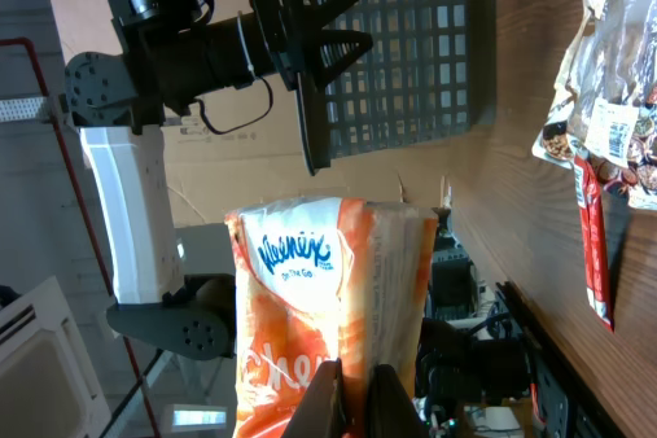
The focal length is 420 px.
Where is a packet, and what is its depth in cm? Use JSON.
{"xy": [333, 253], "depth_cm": 9.4}
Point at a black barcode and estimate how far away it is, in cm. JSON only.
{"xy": [618, 130], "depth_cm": 27.5}
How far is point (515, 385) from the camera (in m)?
0.489
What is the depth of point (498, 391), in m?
0.493
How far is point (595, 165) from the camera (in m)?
0.316
